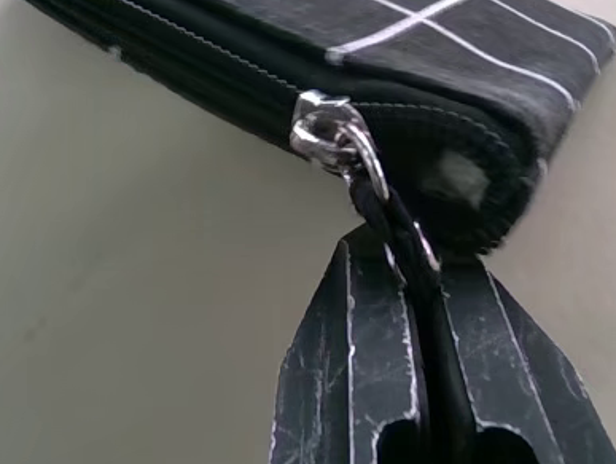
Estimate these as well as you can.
I'm checking: the black zipper pull strap at (395,220) further than 200 mm from the camera? Return a boolean.
False
I'm checking: the spot at pixel (494,404) further than 25 mm from the camera? Return a boolean.
True
I'm checking: the zipper slider at (323,129) further than 60 mm from the camera? Return a boolean.
True
I'm checking: the spot at pixel (223,26) further than 200 mm from the camera? Return a boolean.
False
I'm checking: the spot at pixel (562,43) further than 270 mm from the camera? Return a boolean.
False
I'm checking: the spot at pixel (435,50) further than 40 mm from the camera? Return a boolean.
True
If you stretched a string from the black zipper pull strap at (395,220) straight to the zipper slider at (323,129), how long would it be? A rough figure will do.
15 mm.
